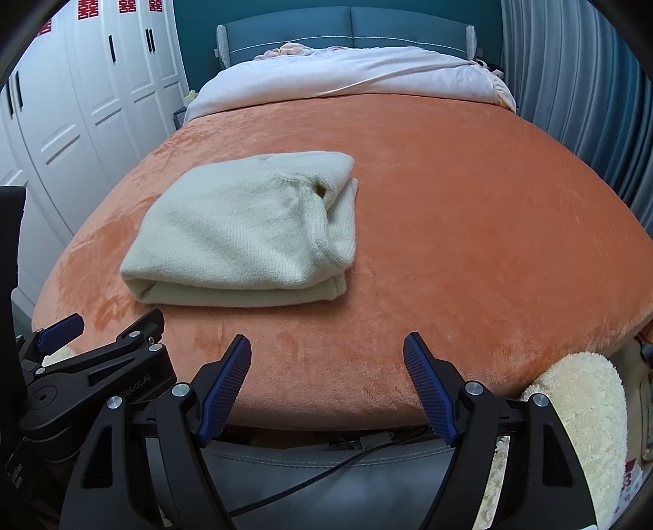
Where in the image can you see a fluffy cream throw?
[583, 412]

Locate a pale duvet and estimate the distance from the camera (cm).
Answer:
(347, 77), 78.1 cm

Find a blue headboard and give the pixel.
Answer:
(347,29)

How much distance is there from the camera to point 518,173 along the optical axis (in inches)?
15.14

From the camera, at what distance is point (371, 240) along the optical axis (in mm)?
269

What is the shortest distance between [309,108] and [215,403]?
84.9 cm

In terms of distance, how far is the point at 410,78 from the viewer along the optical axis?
2.691ft

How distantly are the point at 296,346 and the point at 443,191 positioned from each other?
29.6cm

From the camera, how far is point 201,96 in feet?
2.664

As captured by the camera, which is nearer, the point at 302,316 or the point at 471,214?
the point at 302,316

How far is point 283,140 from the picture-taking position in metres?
0.492

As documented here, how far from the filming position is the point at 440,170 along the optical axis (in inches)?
14.63

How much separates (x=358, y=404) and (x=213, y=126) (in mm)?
874

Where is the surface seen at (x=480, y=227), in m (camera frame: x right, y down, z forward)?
(0.192, -0.061, 0.273)

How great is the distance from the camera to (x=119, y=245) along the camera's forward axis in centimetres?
30.1

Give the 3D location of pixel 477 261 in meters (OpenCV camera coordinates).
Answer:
(0.161, -0.016, 0.238)

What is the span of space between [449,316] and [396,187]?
212mm

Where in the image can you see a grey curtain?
(571, 82)

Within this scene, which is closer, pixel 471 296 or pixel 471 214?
pixel 471 296

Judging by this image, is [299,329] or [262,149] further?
[262,149]

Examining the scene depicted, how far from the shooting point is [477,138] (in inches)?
19.76
